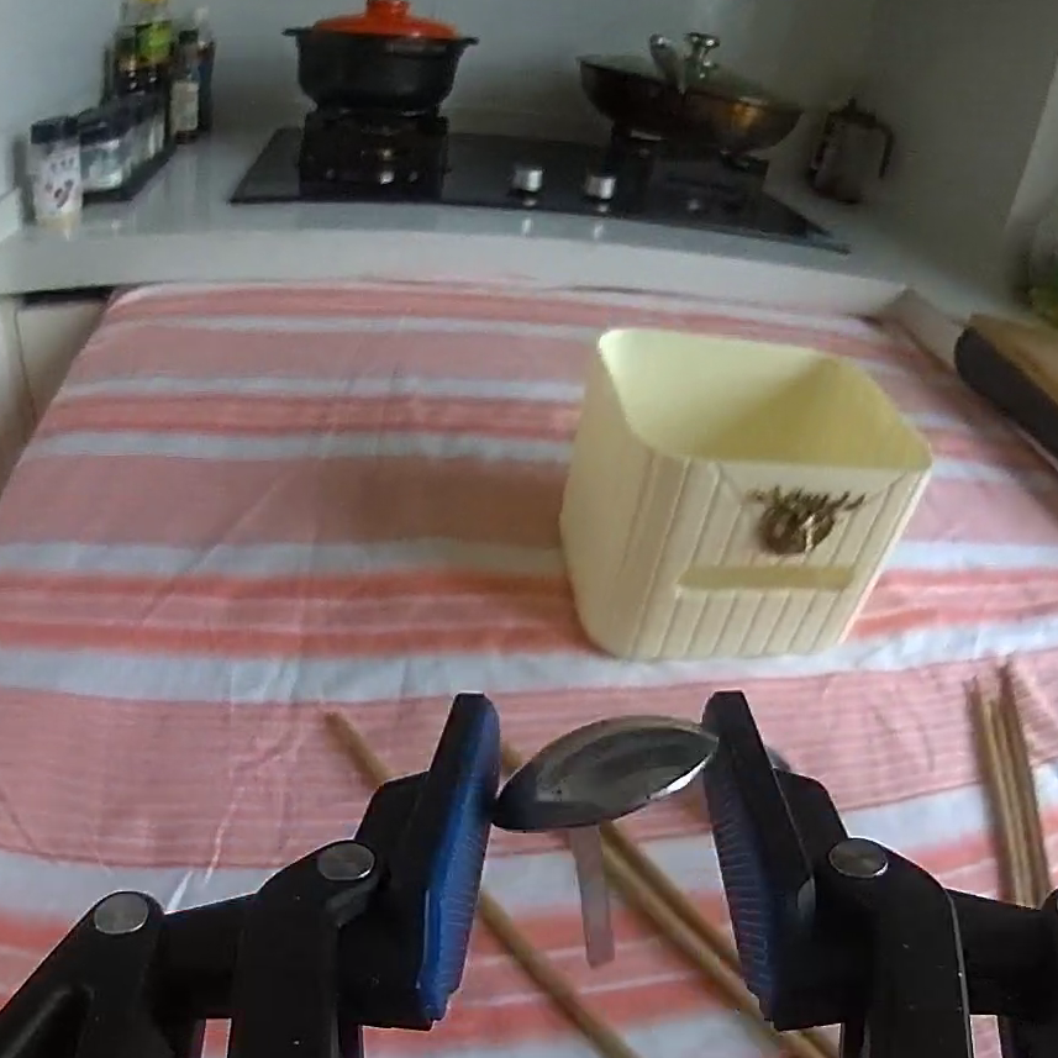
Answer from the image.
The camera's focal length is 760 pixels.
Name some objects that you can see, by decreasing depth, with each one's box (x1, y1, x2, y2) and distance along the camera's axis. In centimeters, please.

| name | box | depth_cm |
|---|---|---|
| condiment bottle | [169, 30, 201, 143] | 86.6 |
| black pot | [579, 33, 801, 157] | 82.0 |
| black gas stove | [231, 112, 848, 254] | 79.7 |
| black pot | [285, 27, 477, 114] | 75.1 |
| condiment bottle | [79, 107, 130, 195] | 63.4 |
| condiment bottle | [28, 116, 83, 230] | 54.8 |
| cream plastic container | [560, 330, 932, 659] | 32.3 |

